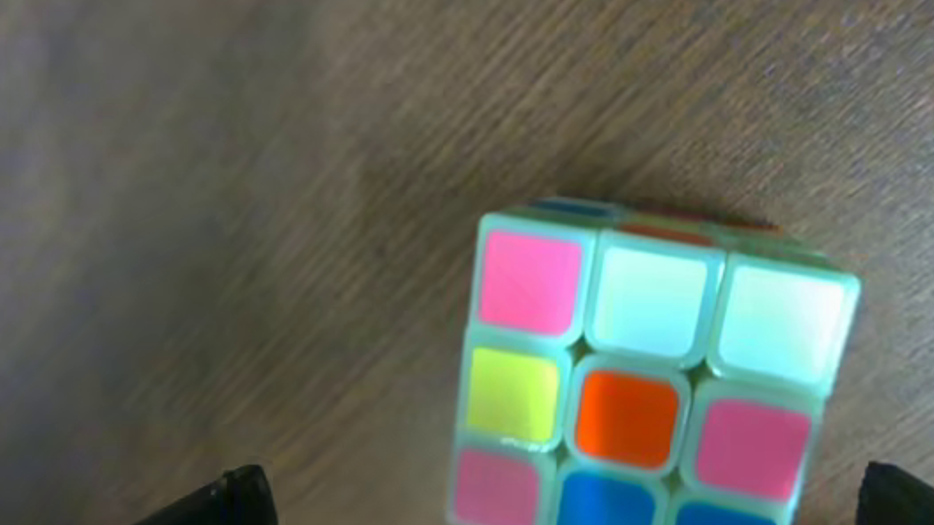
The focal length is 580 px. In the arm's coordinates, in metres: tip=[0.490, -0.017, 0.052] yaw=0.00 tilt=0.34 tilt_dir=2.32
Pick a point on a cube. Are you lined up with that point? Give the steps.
Cube: pixel (654, 421)
Going straight down, the gripper lands at: (550, 497)
Offset right in the picture ≈ 0.017 m
Offset up in the picture ≈ 0.015 m
Picture right, in the arm's axes = (cos(yaw), sin(yaw)) = (cos(0.00), sin(0.00)) = (1.000, 0.000)
Picture up, in the arm's axes = (-sin(yaw), cos(yaw)) = (0.000, 1.000)
Move = offset right * picture right + offset up * picture up = 0.017 * (1.000, 0.000) + 0.015 * (0.000, 1.000) = (0.017, 0.015) m
Goal = tip + move = (0.490, -0.017) + (0.017, 0.015) = (0.507, -0.002) m
Distance to move = sqrt(0.017^2 + 0.015^2) = 0.023 m
Lined up (within 0.02 m)? 0.023 >= 0.02, so no
